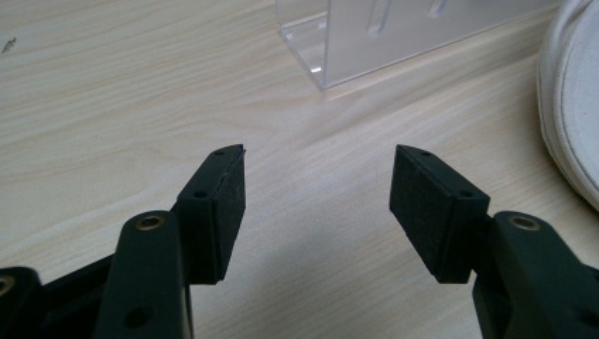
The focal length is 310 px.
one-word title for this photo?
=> Gripper
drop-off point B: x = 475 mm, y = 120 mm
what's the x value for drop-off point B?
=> The x value for drop-off point B is 475 mm.
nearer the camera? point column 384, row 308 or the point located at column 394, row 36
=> Point column 384, row 308
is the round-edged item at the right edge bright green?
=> No, it's white or off-white, not green.
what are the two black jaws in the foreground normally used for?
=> They're used to grip and hold objects.
